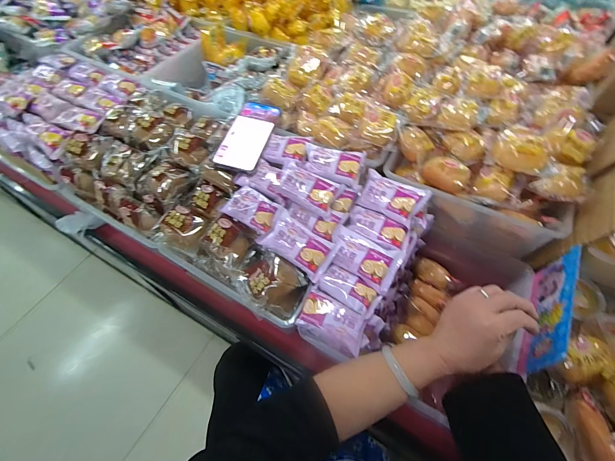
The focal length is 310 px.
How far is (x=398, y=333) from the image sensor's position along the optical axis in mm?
526

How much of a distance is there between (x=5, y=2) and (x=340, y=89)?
1.094 m

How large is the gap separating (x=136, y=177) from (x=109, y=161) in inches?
3.19

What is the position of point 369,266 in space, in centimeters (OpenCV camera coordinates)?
(9.0, 5.2, 44.3)

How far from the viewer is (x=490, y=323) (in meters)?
0.355

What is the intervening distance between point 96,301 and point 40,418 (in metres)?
0.491

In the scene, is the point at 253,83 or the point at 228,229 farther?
the point at 253,83

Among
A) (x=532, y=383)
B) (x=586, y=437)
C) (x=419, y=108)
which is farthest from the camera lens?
(x=419, y=108)

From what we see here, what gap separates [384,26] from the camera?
697 millimetres

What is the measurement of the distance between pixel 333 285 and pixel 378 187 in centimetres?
17.4

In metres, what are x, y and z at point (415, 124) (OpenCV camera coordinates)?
(0.199, -0.196, 0.565)

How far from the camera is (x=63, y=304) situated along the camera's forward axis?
1.336m

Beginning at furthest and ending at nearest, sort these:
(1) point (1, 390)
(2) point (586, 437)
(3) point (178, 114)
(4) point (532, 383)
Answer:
(1) point (1, 390) → (3) point (178, 114) → (4) point (532, 383) → (2) point (586, 437)

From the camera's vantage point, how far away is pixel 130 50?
33.27 inches

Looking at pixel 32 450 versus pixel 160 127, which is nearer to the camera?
pixel 160 127

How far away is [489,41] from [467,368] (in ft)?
2.414

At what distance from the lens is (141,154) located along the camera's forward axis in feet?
1.945

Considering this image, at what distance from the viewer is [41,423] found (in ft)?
4.181

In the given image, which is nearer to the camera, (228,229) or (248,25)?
(228,229)

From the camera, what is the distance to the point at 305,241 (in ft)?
1.507

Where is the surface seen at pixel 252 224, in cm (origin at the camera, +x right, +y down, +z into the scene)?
(-8.8, -0.9, 49.3)

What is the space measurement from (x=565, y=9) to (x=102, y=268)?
6.436 ft

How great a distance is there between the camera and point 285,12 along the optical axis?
78.4 cm
